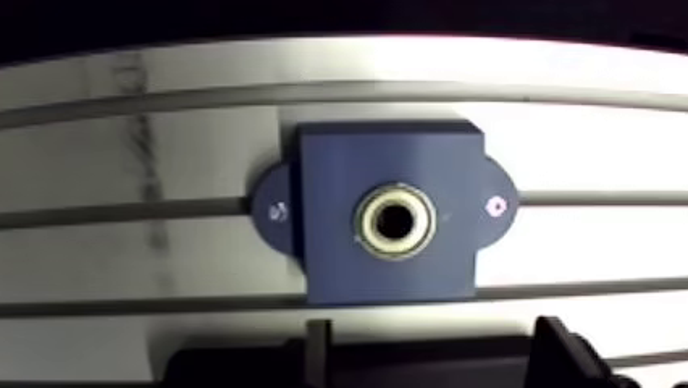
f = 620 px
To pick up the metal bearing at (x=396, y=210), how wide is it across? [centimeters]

Best guess: 3.3 centimeters.

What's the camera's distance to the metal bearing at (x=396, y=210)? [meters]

Roughly 0.255 meters.

